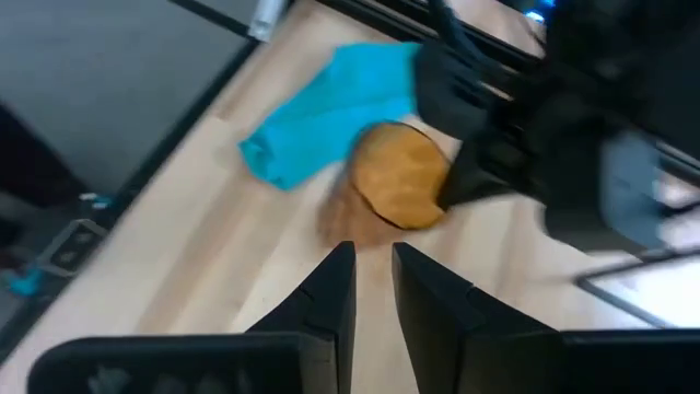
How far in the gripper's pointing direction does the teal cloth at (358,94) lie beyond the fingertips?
35.1 cm

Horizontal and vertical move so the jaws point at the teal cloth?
Left 0.0 cm, then up 2.3 cm

